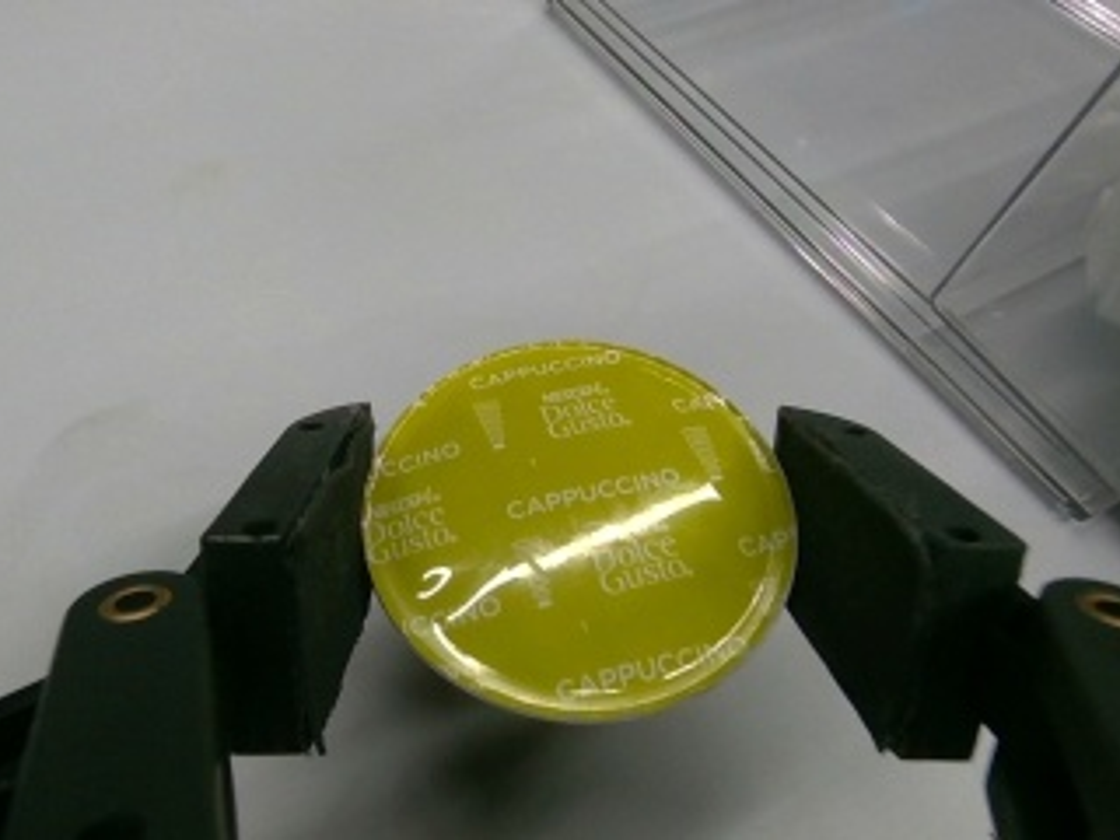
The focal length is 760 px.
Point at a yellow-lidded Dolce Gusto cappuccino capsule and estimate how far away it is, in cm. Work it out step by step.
Pixel: (582, 516)
Edges: (365, 532), (792, 532)
Size in pixels = 792 - 365 = 427 px
Physical size: about 5.1 cm
Depth = focal length * physical size / size in pixels = 760 * 5.1 / 427 = 9.1 cm
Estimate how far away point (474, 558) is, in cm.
8.9
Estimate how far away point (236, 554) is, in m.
0.07
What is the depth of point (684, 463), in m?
0.10
